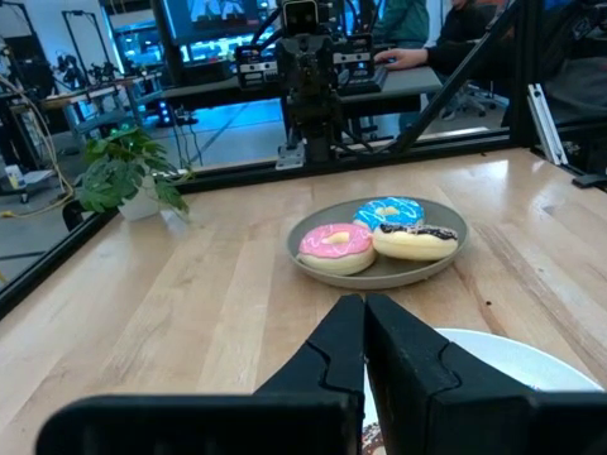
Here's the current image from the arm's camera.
Q: Work out which of pixel (x=25, y=279) and pixel (x=118, y=383) is closer to the camera.
Options: pixel (x=25, y=279) | pixel (x=118, y=383)
A: pixel (x=118, y=383)
Q: How far apart are pixel (x=458, y=86) and pixel (x=141, y=341) in real space, point to point?
Options: 125.5 centimetres | 29.9 centimetres | 257.2 centimetres | 61.2 centimetres
A: 61.2 centimetres
Q: What distance separates pixel (x=141, y=341) from the camera?
Options: 56.4 centimetres | 37.9 centimetres | 84.1 centimetres
A: 37.9 centimetres
Q: Which is further into the scene, pixel (x=516, y=273) or pixel (x=458, y=86)?
Options: pixel (x=458, y=86) | pixel (x=516, y=273)
A: pixel (x=458, y=86)
Q: Depth comparison between pixel (x=106, y=250) and pixel (x=564, y=238): which is farther?
Options: pixel (x=564, y=238) | pixel (x=106, y=250)
A: pixel (x=106, y=250)
Q: how far away is pixel (x=564, y=238) from pixel (x=516, y=273)
Options: 17.9 centimetres | 12.8 centimetres | 9.1 centimetres
A: 9.1 centimetres
Q: Q: distance between pixel (x=25, y=279) and pixel (x=118, y=383)?
Options: 26.2 centimetres | 41.4 centimetres
A: 26.2 centimetres
